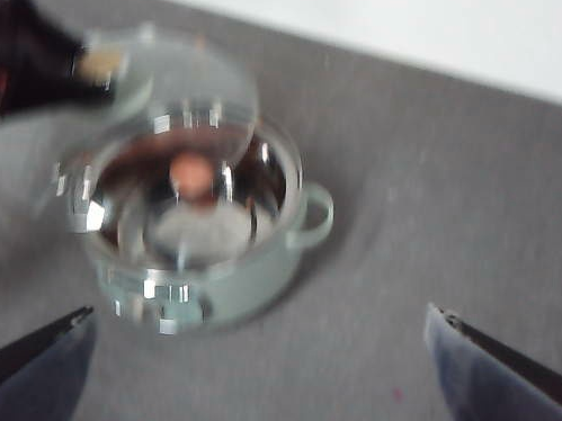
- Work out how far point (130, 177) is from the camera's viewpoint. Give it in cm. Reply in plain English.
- Maybe 57.2 cm.
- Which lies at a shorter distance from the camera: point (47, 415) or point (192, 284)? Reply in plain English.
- Point (47, 415) is the nearer one.
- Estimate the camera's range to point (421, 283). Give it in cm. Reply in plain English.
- 59.0 cm from the camera.
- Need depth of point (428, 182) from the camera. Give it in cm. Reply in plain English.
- Close to 67.5 cm.
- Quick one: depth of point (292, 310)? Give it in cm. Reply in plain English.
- Somewhere near 57.4 cm.
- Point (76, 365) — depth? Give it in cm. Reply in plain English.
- Looks like 11.4 cm.
